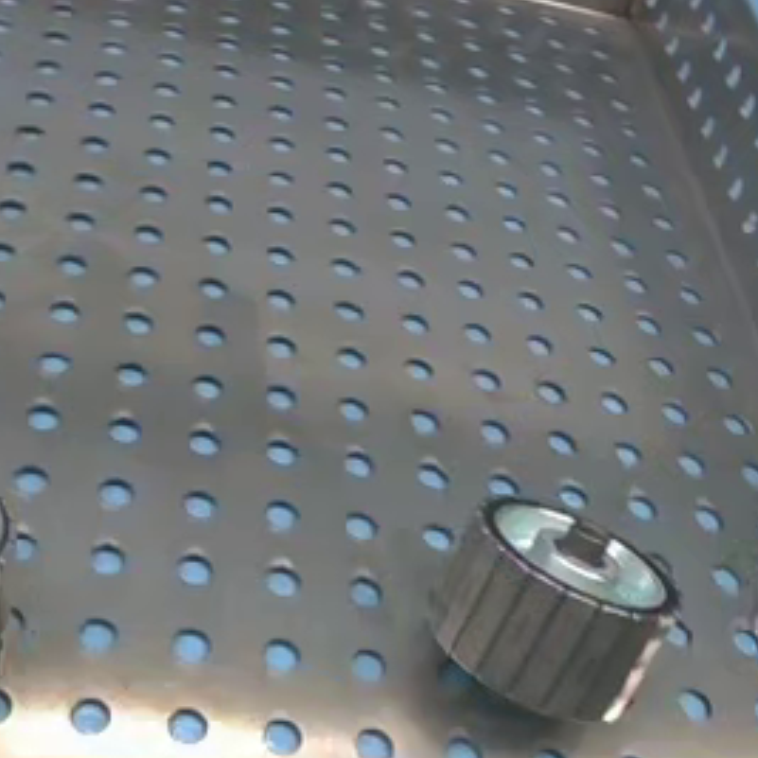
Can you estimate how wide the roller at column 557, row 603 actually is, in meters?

0.035 m

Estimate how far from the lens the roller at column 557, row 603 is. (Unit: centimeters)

16.9 cm

